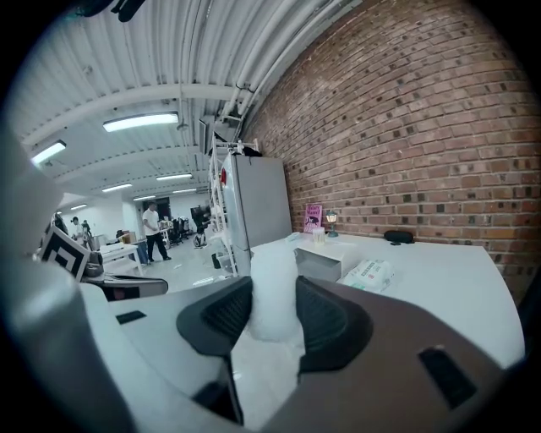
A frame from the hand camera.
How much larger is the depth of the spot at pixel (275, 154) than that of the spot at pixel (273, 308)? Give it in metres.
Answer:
roughly 1.39 m
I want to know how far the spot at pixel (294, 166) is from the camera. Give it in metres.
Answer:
roughly 1.22 m
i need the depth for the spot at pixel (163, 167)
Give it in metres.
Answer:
roughly 3.26 m
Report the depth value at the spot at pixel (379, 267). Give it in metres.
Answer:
roughly 0.31 m
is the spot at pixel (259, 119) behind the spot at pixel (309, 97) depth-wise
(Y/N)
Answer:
Y
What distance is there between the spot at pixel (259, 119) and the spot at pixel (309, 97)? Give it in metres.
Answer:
roughly 1.03 m
